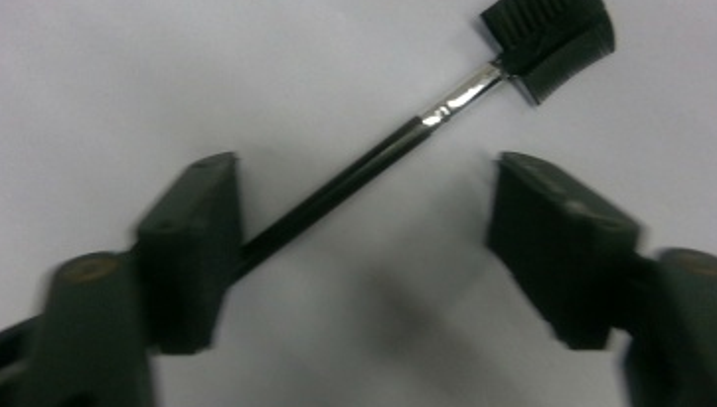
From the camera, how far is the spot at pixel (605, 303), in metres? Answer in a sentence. The spot at pixel (605, 303) has a depth from the camera of 0.071 metres.
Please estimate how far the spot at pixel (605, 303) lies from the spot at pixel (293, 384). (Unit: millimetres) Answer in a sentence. The direct distance between the spot at pixel (605, 303) and the spot at pixel (293, 384) works out to 74 millimetres.
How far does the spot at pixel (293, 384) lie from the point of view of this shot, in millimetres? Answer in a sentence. The spot at pixel (293, 384) appears at a camera distance of 108 millimetres.
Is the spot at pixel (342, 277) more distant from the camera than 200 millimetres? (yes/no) No.
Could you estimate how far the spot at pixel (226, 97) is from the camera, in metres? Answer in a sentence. The estimated depth of the spot at pixel (226, 97) from the camera is 0.100 metres.
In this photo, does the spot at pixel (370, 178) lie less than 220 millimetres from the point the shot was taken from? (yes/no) Yes.
